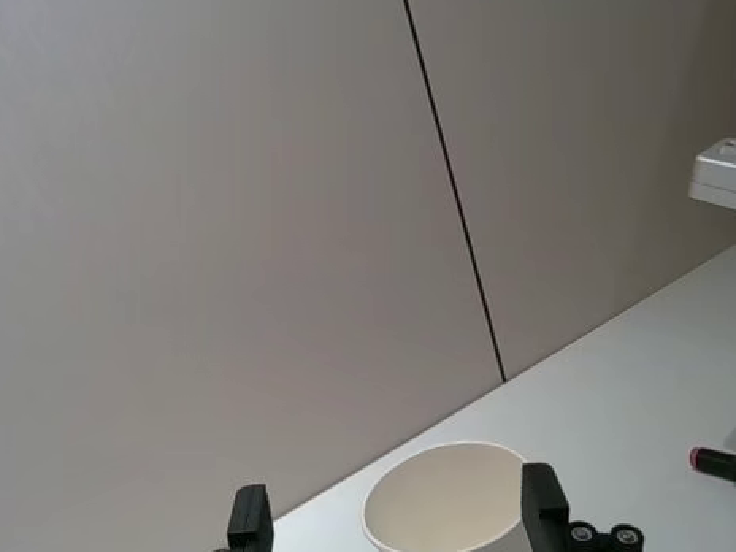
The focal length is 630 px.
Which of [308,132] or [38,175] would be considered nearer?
[38,175]

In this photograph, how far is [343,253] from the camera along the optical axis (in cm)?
51.2

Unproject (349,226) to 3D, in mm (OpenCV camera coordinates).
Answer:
(-15, -41, 512)

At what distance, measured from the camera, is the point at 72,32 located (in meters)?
0.402

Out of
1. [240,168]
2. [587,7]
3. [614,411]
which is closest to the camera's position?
[240,168]

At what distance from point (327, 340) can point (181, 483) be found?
15.6 centimetres

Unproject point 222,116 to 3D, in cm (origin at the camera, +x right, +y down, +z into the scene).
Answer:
(-10.5, -11.5, 45.4)

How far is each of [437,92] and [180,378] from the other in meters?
0.315

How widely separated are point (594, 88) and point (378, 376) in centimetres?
35.5

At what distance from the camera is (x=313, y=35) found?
0.479 meters

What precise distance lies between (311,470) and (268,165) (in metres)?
0.251

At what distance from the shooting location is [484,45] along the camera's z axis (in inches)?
21.77

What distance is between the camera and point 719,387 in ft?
1.657

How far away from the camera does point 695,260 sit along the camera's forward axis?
0.723 metres

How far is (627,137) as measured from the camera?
647 millimetres

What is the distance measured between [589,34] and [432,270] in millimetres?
282

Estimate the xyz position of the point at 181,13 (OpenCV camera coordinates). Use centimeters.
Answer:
(-12.9, -18.1, 43.3)

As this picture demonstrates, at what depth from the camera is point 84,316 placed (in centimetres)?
42.3

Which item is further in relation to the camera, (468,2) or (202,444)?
(468,2)

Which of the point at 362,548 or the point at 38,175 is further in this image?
the point at 362,548

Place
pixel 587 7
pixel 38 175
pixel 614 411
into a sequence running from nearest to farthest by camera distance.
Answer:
pixel 38 175 < pixel 614 411 < pixel 587 7

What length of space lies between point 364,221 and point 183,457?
0.762 ft

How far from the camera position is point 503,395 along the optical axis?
584 mm
